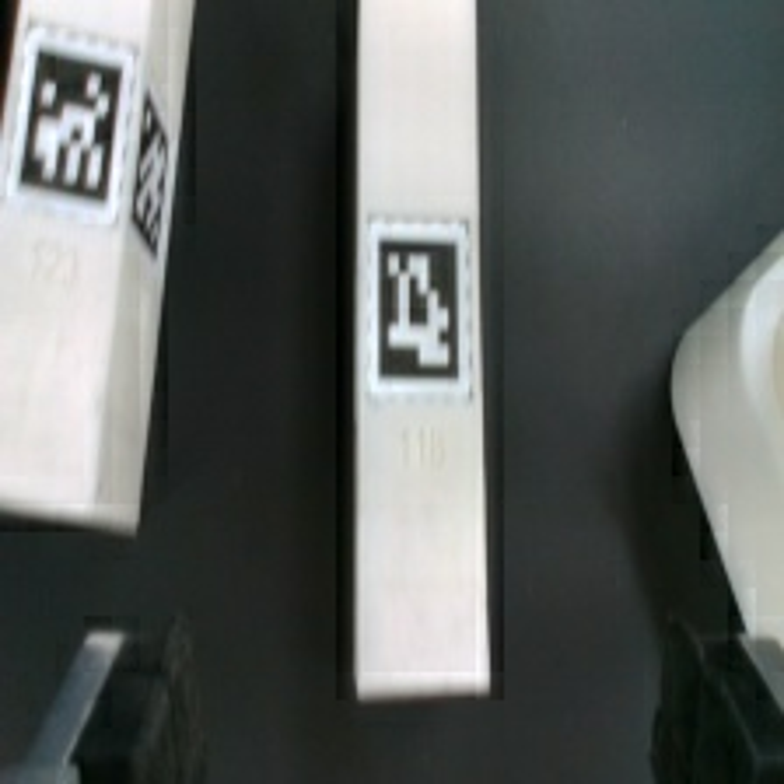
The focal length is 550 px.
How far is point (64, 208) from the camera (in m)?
0.128
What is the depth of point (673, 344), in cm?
17.3
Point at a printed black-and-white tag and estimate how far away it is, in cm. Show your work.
Position in the image: (421, 281)
Endpoints: (372, 309), (467, 309)
Size in the image = 467 - 372 = 95 px
Actual size ≈ 2.3 cm
Distance from the camera = focal length * actual size / size in the image = 550 * 2.3 / 95 = 13.3 cm
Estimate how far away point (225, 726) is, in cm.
14.7
